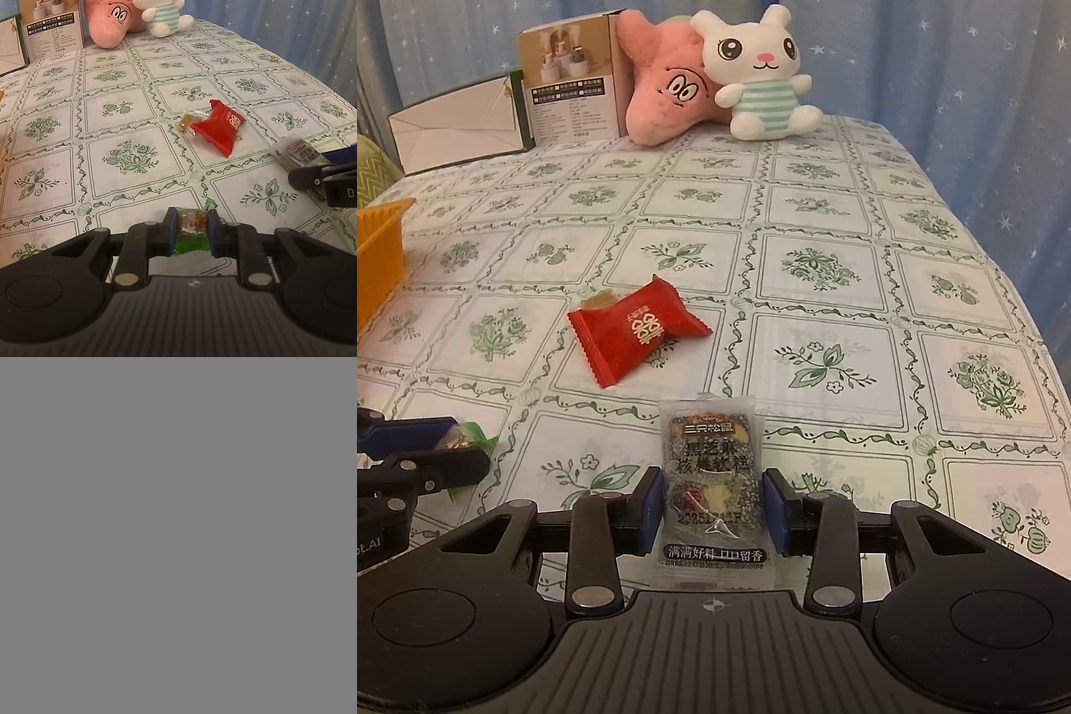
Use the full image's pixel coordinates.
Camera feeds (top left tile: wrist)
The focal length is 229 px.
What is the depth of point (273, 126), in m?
0.264
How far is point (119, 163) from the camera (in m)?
0.207
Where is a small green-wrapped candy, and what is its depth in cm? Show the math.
Pixel: (192, 228)
Opposite edges: (191, 208), (191, 250)
Apparent span = 250 - 208 = 42 px
Physical span: about 2.6 cm
Depth = focal length * physical span / apparent span = 229 * 2.6 / 42 = 14.2 cm
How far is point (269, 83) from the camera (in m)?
0.346
